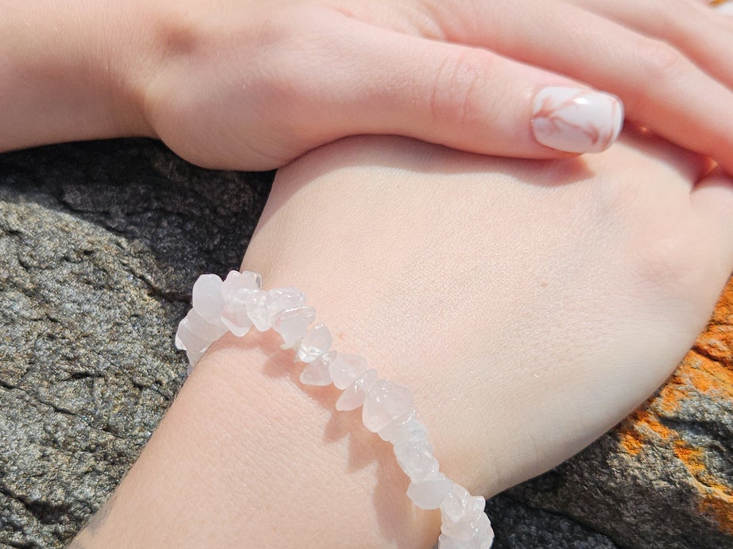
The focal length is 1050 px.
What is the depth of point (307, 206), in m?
0.210
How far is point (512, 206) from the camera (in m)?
0.209
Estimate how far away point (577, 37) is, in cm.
22.2
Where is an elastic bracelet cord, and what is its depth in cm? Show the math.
Position in the image: (356, 393)
Endpoints: (216, 276), (487, 547)
Span in pixels = √((487 - 216)² + (547 - 276)²) = 383 px
Actual span ≈ 6.7 cm
Distance = focal length × actual span / span in pixels = 1050 × 6.7 / 383 = 18.4 cm
